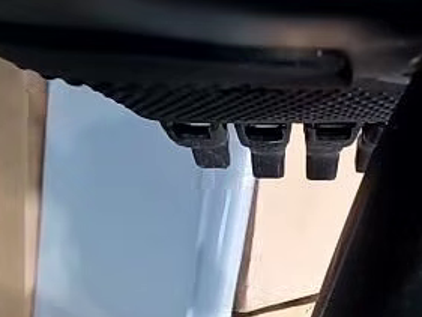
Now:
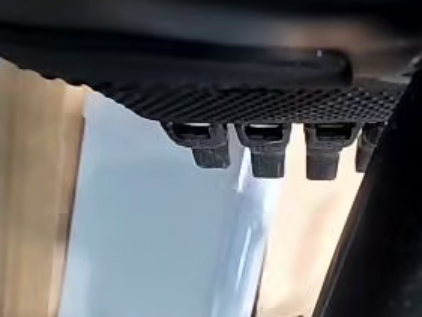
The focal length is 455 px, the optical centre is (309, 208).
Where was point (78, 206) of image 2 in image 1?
[52, 169]
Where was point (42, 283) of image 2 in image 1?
[18, 253]
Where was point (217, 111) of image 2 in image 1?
on the gripper
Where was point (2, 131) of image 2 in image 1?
out of view
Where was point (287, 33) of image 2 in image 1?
on the gripper
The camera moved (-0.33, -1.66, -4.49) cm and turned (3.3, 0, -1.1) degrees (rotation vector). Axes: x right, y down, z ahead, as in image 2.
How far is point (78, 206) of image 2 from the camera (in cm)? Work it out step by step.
In image 1: (52, 169)
Lens distortion: small
Corrected for the turn = (52, 169) rotated by (-3.3, 0, 1.1) degrees = (53, 190)
Parallax in x = 53 - 78 = -25 px
Pixels from centre = 53 - 309 = -256 px
Depth = (focal length * move right - pixels from centre * move ahead) / parallax = (455 * (-0.33) - (-256) * (-4.49)) / (-25) = (-150.15 - 1149.44) / (-25) = -1299.59 / (-25) = 52.0 cm
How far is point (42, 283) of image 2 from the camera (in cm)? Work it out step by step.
In image 1: (18, 253)
Lens distortion: small
Corrected for the turn = (18, 253) rotated by (-3.3, 0, 1.1) degrees = (15, 274)
Parallax in x = 15 - 42 = -27 px
Pixels from centre = 15 - 309 = -294 px
Depth = (focal length * move right - pixels from centre * move ahead) / parallax = (455 * (-0.33) - (-294) * (-4.49)) / (-27) = (-150.15 - 1320.06) / (-27) = -1470.21 / (-27) = 54.5 cm
